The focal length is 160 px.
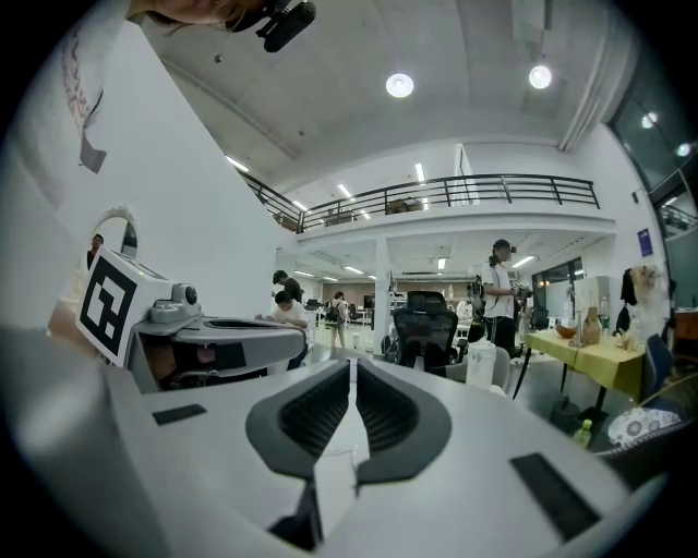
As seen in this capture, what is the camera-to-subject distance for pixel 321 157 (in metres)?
4.323

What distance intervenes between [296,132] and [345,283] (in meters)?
6.006

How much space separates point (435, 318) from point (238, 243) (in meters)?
2.015

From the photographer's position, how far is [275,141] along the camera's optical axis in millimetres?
3815

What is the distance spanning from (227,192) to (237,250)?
0.654m

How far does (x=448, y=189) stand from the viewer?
3187 millimetres

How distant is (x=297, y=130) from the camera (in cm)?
360.3

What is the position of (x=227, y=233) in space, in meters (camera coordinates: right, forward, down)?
(-1.270, 1.407, -0.466)

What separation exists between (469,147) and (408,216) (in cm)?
268.2

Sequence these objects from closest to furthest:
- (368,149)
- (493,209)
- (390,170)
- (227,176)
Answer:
(227,176), (493,209), (368,149), (390,170)

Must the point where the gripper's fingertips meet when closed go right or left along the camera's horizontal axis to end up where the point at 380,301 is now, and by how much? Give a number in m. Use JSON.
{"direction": "right", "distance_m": 0.546}

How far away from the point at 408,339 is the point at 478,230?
2.624 m

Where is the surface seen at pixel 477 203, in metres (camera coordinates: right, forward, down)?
(2.659, 2.832, -1.631)

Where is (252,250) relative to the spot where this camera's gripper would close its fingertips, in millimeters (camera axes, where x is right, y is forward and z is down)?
(-1170, 1644, -400)

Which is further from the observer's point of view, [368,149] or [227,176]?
[368,149]

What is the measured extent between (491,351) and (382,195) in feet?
13.972

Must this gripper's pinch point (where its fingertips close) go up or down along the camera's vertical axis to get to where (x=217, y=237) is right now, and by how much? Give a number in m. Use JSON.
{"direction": "up", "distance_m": 0.461}

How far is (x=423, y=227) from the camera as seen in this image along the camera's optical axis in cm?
297.1

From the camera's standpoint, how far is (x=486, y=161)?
2.666 m

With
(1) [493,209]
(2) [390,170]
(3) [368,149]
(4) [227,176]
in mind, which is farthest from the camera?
(2) [390,170]

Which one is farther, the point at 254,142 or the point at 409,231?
the point at 254,142

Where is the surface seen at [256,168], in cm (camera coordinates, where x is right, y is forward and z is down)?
(-350.6, 486.5, -408.8)

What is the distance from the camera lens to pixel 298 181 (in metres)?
5.169

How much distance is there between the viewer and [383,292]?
3166 millimetres

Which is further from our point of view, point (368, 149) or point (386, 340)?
point (368, 149)

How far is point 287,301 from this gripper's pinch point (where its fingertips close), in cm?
185.2

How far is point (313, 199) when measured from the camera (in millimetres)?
7109
